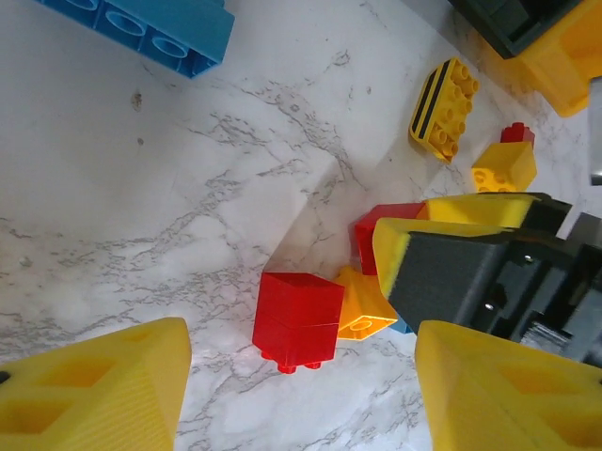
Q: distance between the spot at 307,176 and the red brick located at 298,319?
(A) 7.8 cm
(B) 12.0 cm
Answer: A
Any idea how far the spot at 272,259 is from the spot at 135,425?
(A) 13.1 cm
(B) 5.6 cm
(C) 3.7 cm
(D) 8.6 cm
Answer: A
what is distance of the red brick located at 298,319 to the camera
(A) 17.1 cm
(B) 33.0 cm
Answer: A
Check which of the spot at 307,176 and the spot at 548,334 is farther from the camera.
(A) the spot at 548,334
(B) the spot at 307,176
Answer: B
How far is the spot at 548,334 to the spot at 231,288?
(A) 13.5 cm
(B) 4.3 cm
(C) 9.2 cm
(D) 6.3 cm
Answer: A
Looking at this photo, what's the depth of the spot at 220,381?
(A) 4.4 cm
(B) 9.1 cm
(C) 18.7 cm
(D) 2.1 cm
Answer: C
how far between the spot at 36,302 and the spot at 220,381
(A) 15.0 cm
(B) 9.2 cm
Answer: B
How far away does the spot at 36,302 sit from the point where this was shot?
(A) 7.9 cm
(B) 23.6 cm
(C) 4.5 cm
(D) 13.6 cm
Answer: D
